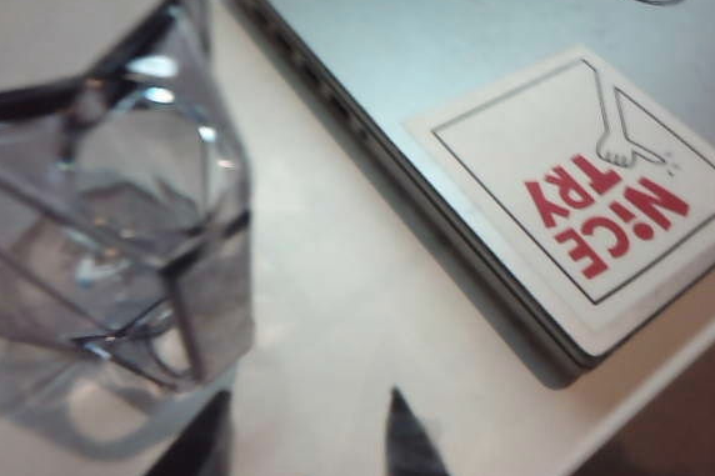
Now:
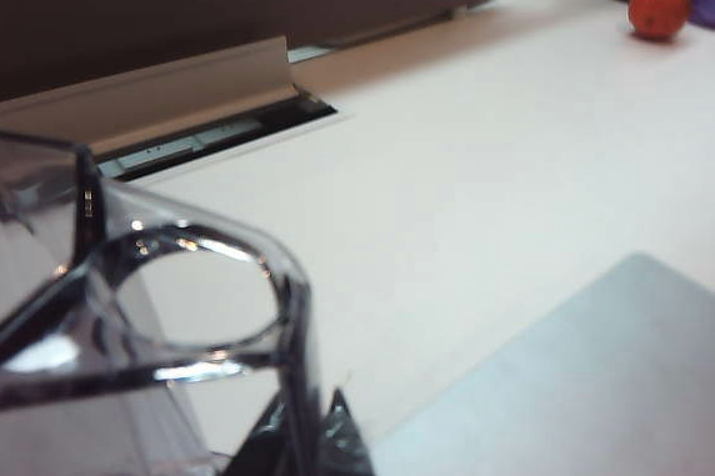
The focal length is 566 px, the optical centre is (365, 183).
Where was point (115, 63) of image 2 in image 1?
out of view
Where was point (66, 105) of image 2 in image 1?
out of view
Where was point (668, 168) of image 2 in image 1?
out of view
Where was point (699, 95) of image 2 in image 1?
out of view
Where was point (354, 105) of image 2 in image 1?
out of view
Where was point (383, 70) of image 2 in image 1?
out of view
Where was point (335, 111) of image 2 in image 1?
out of view
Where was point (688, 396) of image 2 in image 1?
out of view
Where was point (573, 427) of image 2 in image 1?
out of view
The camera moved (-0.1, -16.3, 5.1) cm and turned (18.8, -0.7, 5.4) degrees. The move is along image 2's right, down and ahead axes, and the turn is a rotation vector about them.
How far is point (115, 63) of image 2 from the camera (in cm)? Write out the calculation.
Match in image 1: out of view, so can't triangulate
Depth: about 56.3 cm
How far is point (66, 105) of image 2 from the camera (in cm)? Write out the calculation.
Match in image 1: out of view, so can't triangulate
Depth: about 52.0 cm
